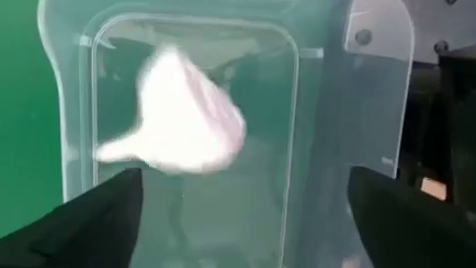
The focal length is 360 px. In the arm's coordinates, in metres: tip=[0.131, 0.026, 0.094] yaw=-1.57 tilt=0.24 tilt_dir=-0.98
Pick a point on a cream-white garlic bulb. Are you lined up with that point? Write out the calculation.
Cream-white garlic bulb: at (187, 116)
Going straight down, the gripper lands at: (215, 133)
Gap right in the picture ≈ -0.013 m
Gap up in the picture ≈ 0.007 m
Picture right, in the arm's axes = (cos(yaw), sin(yaw)) = (cos(-1.57), sin(-1.57)) = (0.001, -1.000)
Picture up, in the arm's axes = (-sin(yaw), cos(yaw)) = (1.000, 0.001)
Move = gap right × picture right + gap up × picture up = -0.013 × (0.001, -1.000) + 0.007 × (1.000, 0.001) = (0.007, 0.013) m
Goal = tip + move = (0.131, 0.026) + (0.007, 0.013) = (0.138, 0.039) m
Length of the move = √(0.007² + 0.013²) = 0.015 m
Lined up (within 0.02 m)? 0.015 < 0.02, so yes
